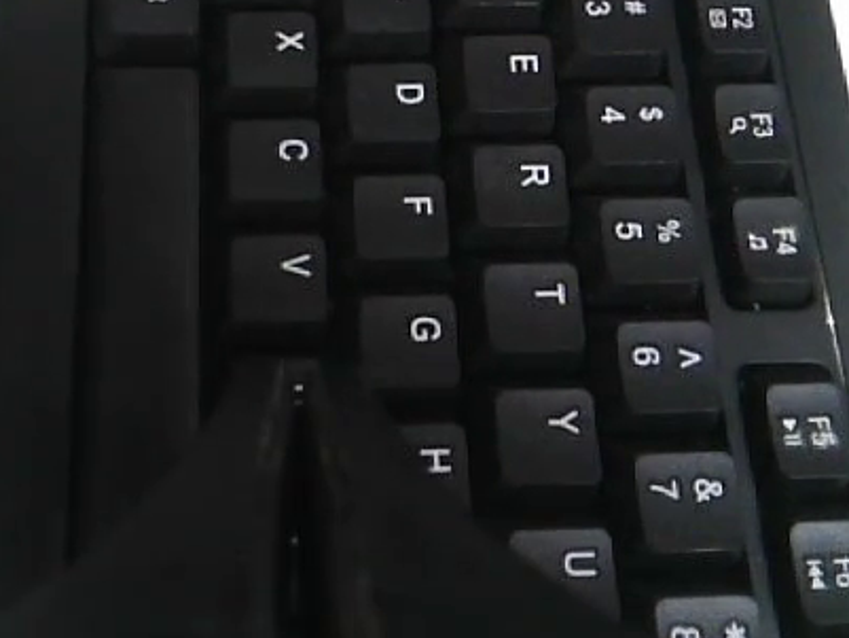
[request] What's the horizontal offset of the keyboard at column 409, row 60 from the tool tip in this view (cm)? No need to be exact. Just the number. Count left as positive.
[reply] -2
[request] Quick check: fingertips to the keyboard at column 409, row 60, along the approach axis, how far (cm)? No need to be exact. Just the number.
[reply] 7
